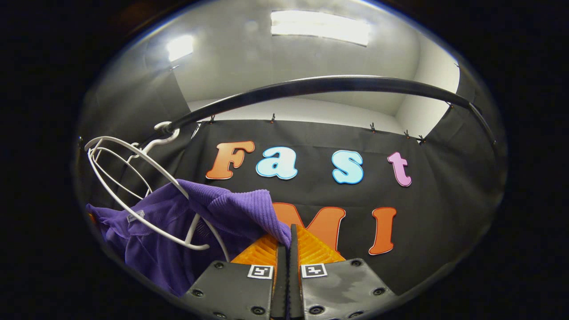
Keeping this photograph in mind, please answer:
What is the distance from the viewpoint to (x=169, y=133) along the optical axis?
0.677 ft

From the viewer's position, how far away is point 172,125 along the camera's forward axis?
196mm

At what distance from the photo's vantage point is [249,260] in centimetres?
7.5

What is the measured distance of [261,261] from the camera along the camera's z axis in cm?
7.4

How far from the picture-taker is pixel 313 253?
0.083 metres

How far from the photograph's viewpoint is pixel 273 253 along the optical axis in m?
0.086

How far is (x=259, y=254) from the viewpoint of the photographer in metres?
0.083

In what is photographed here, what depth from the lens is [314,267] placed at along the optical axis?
0.061 m

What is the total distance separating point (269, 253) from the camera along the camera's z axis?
85 mm
